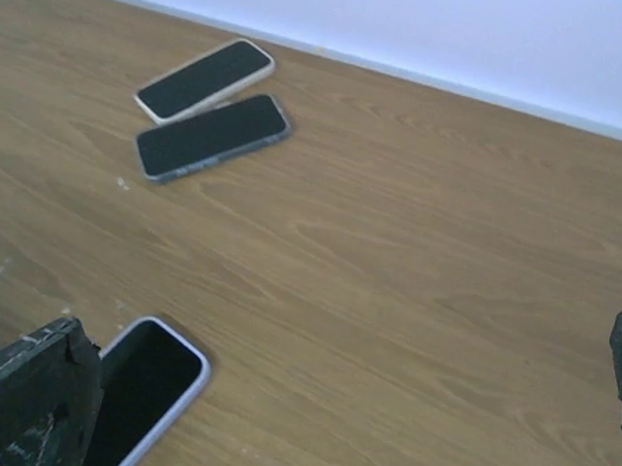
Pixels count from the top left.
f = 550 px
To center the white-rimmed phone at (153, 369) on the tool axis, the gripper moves 14.2 cm to the left and 23.2 cm down.
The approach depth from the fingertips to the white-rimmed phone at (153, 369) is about 20.8 cm.
